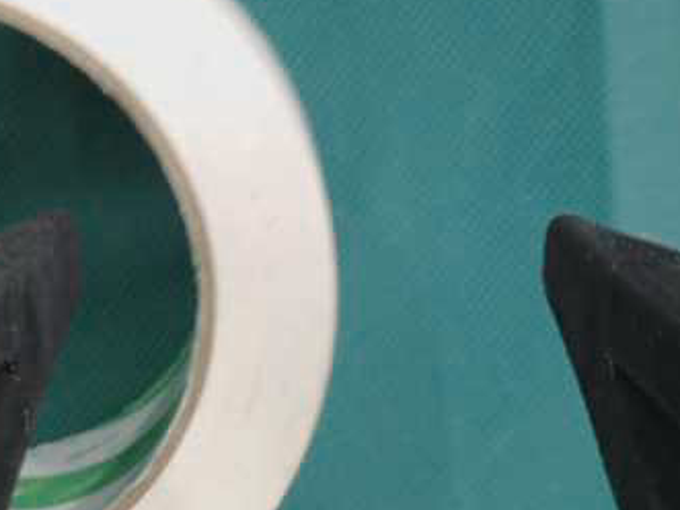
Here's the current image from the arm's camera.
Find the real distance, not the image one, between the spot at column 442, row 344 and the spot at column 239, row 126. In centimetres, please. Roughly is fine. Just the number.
7
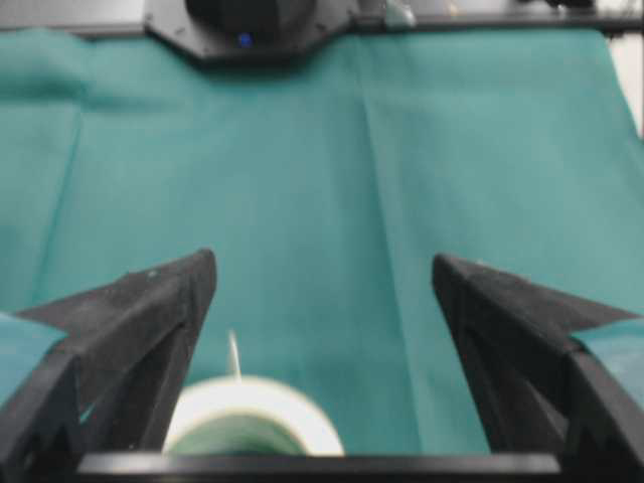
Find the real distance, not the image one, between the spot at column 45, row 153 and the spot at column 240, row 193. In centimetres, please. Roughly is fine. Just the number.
16
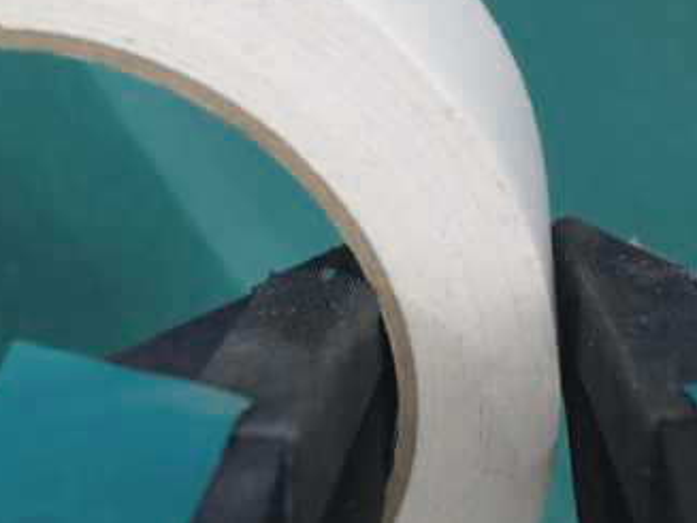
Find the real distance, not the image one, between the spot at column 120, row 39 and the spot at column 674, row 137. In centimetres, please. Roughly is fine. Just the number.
20
